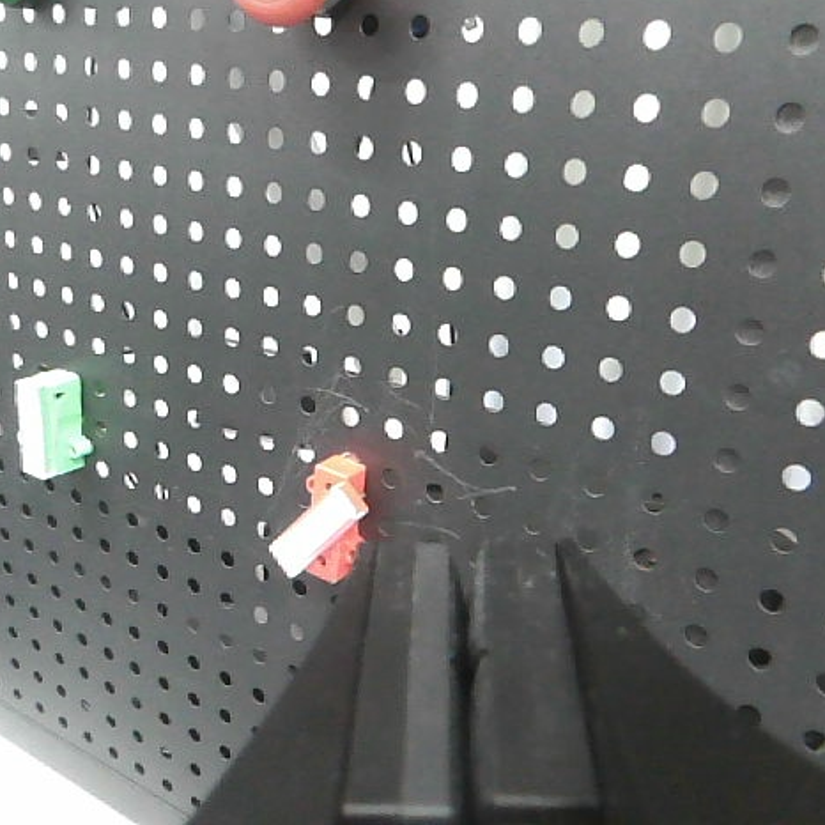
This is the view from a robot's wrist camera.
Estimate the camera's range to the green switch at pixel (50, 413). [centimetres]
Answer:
31.6
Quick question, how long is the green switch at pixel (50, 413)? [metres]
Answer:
0.037
